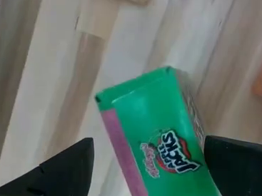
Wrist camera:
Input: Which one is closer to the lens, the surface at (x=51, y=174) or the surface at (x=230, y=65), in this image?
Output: surface at (x=51, y=174)
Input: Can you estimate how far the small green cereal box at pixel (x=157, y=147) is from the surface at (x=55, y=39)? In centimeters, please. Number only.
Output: 18.9
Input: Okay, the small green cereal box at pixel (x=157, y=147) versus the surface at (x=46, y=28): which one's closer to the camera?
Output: small green cereal box at pixel (x=157, y=147)
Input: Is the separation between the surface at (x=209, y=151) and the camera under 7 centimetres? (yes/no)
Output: no
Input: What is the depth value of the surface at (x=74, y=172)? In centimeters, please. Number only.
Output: 7.8
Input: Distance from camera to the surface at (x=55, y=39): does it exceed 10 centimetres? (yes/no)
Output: yes
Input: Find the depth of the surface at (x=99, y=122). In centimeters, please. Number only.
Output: 24.0
